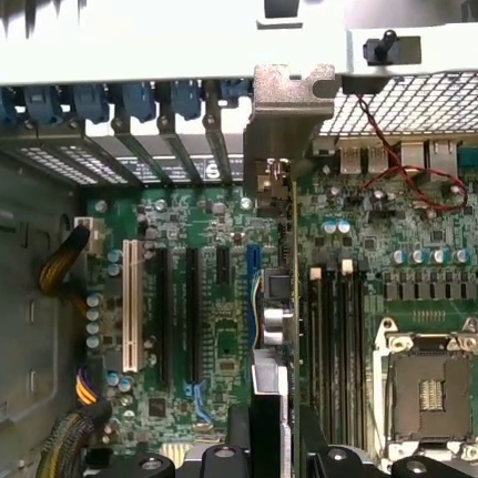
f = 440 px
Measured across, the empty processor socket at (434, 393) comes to 5.0 cm.
